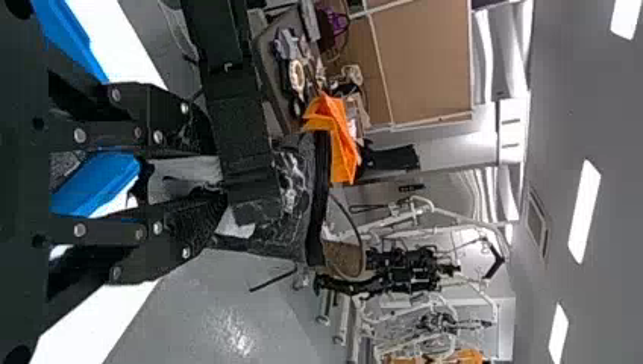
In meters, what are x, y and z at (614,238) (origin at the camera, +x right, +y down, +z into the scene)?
(2.549, 0.517, 2.888)

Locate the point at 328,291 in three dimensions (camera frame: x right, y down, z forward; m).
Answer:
(0.017, 1.179, 3.478)

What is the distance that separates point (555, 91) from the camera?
3.578 m

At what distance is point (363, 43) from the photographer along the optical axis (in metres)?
3.390

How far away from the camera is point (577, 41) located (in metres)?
3.039

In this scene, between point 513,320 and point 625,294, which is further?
point 513,320

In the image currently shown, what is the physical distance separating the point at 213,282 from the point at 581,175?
11.655 ft

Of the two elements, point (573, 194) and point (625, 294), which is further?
point (573, 194)

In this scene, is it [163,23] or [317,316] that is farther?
[317,316]

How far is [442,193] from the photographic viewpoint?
4.912m

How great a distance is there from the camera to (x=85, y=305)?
43.2cm

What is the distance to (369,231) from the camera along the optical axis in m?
3.759

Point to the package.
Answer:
(291, 200)

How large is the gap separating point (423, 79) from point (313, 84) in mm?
2352

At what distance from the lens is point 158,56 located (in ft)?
5.738

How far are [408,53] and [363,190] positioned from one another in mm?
2115

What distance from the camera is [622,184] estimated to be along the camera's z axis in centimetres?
268.0

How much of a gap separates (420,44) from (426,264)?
85.90 inches
